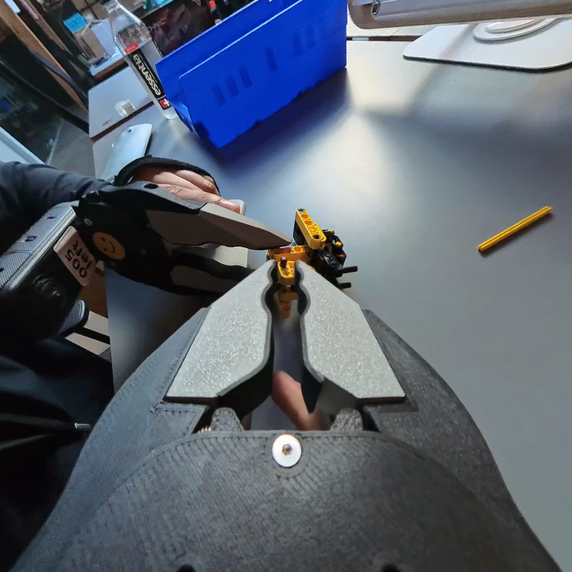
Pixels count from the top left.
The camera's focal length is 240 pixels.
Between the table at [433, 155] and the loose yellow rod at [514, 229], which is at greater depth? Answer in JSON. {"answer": "table"}
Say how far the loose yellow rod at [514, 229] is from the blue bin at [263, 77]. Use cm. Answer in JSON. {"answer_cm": 38.7}
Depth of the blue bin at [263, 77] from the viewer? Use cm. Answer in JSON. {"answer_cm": 36.1}
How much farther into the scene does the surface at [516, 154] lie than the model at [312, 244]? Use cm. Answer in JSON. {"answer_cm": 5.1}
